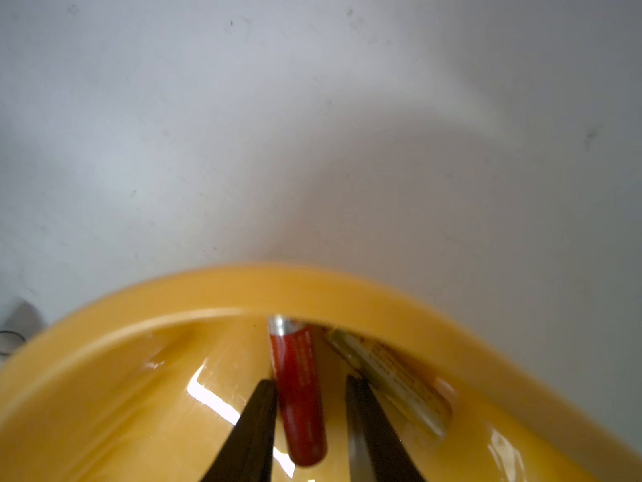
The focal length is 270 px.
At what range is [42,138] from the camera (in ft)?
0.280

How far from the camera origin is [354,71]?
0.089m

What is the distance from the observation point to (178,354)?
0.309 ft

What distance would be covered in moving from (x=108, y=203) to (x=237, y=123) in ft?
0.167

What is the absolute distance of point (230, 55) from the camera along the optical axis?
8.7 cm

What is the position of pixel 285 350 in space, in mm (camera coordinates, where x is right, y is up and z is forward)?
(-11, -32, 84)

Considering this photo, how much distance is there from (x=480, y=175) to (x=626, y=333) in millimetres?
74

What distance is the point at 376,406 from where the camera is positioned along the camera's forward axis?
8.0 centimetres

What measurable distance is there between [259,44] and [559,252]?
12.1 centimetres

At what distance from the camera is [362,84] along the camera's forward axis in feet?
0.294

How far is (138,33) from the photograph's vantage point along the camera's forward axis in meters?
0.085

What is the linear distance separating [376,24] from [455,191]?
0.188ft

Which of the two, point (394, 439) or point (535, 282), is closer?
point (394, 439)

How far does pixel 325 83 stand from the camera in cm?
8.9

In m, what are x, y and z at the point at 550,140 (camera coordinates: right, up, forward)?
(0.076, 0.031, 0.094)
